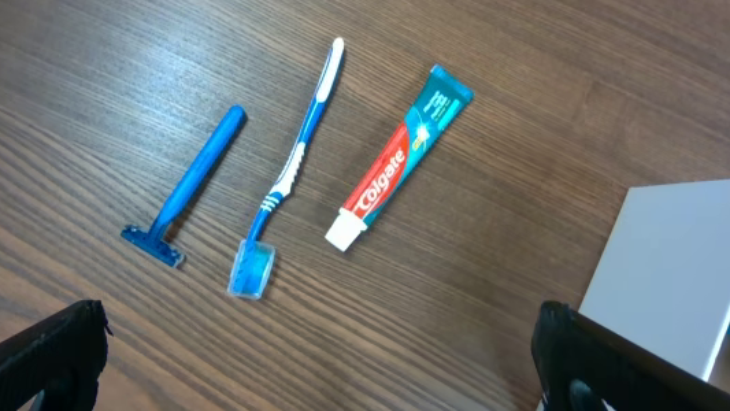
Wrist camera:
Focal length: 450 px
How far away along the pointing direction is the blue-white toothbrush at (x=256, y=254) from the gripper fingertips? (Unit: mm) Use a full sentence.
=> Along where the gripper points, the separation between its tips and the blue-white toothbrush at (x=256, y=254) is 162 mm.
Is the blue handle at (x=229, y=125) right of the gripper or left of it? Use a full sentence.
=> From the hand's current position, the blue handle at (x=229, y=125) is to the left.
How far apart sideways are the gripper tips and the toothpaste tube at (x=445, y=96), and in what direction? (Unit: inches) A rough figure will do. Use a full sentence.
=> Laterally, the toothpaste tube at (x=445, y=96) lies away from the gripper tips by 3 in right.
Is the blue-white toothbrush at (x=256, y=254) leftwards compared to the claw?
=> Yes.
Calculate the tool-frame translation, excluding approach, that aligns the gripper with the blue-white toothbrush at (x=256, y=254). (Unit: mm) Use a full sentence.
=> Aligning the claw with the blue-white toothbrush at (x=256, y=254) in the end effector's frame takes 42 mm left and 105 mm down.
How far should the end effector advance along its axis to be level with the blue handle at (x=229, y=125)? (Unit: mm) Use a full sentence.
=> In the pointing direction, the distance still to close between the jaws and the blue handle at (x=229, y=125) is 207 mm.
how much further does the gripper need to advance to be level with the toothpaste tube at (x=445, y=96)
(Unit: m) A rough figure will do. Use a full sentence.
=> To be level with the toothpaste tube at (x=445, y=96), the gripper must still advance 0.23 m.
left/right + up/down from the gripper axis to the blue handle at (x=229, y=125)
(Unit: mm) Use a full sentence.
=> The alignment correction needed for the blue handle at (x=229, y=125) in gripper coordinates is 62 mm left and 34 mm down.
